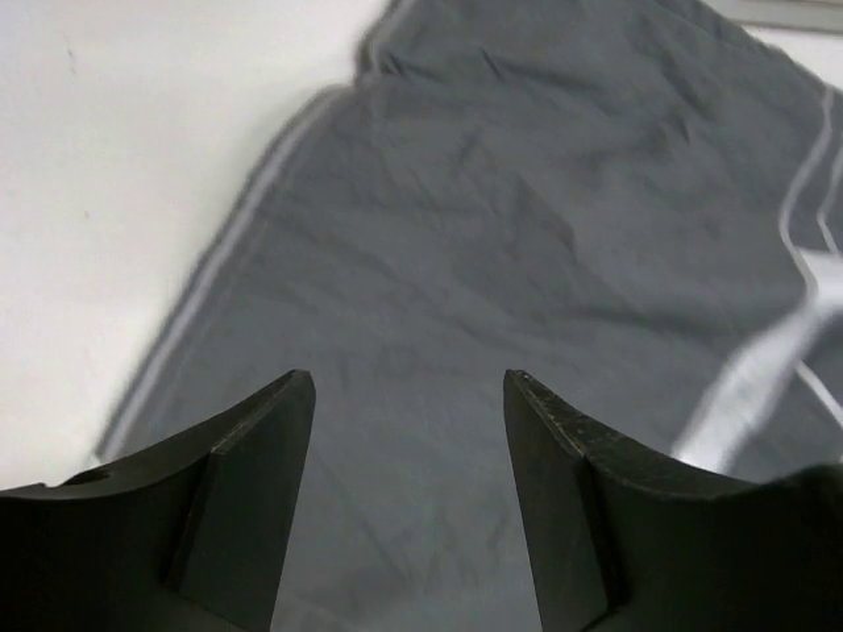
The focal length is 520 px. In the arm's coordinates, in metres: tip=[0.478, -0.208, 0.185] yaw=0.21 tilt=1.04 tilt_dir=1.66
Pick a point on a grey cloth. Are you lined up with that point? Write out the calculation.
Grey cloth: pixel (543, 187)
Going straight down, the gripper lands at: (363, 388)
Offset right in the image ≈ 0.117 m
Offset up in the image ≈ 0.132 m
Image right, in the arm's axes = (cos(yaw), sin(yaw)) = (cos(0.21), sin(0.21)) = (0.978, 0.208)
Image up, in the arm's axes = (-sin(yaw), cos(yaw)) = (-0.208, 0.978)
Move = offset right · image right + offset up · image up = 0.117 · (0.978, 0.208) + 0.132 · (-0.208, 0.978) = (0.087, 0.153) m
Goal = tip + move = (0.478, -0.208) + (0.087, 0.153) = (0.565, -0.055) m
Distance to move = √(0.087² + 0.153²) = 0.176 m
Lined up (within 0.02 m)? 0.176 ≥ 0.02, so no
